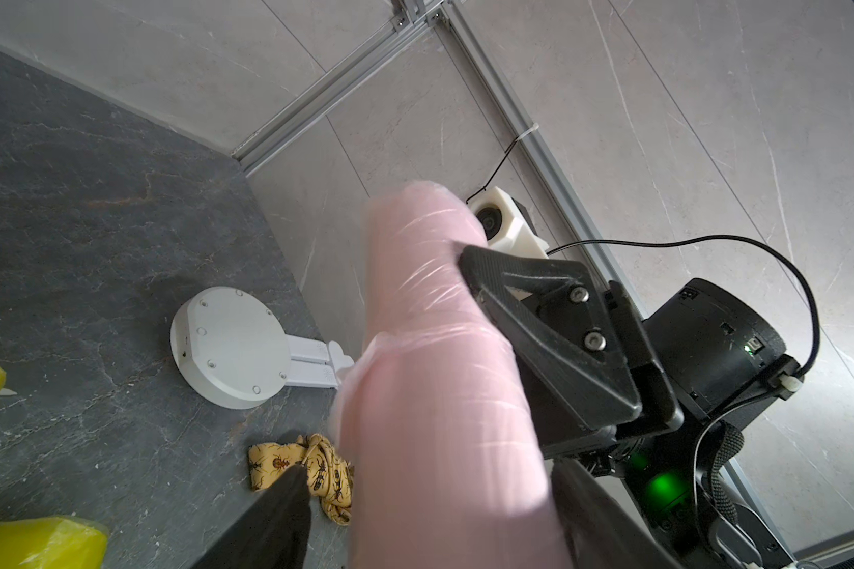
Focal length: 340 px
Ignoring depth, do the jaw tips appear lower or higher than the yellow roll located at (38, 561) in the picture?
higher
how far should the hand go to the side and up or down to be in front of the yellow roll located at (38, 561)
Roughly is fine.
left by 21 cm; down by 11 cm
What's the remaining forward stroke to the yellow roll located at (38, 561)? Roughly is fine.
about 4 cm
